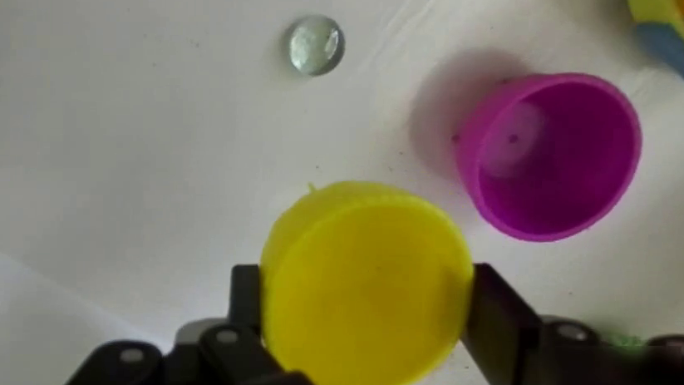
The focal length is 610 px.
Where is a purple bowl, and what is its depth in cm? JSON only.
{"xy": [573, 148], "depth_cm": 23.4}
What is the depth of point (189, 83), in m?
0.227
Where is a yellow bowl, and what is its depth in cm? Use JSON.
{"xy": [368, 306], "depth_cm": 16.3}
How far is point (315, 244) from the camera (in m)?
0.157
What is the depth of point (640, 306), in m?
0.284
